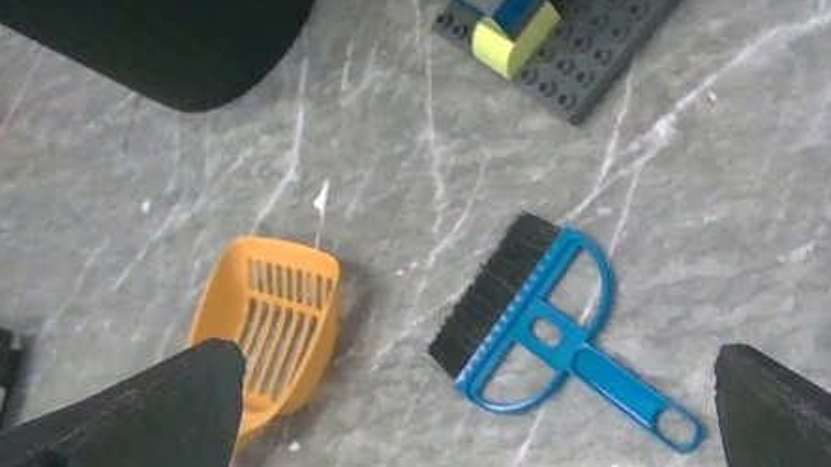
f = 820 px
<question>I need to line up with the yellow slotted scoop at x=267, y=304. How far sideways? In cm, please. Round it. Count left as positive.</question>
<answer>+15</answer>
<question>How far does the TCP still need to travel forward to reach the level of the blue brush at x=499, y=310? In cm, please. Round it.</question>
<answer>19</answer>
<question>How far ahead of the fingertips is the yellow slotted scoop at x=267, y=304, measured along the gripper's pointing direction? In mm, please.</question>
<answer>234</answer>
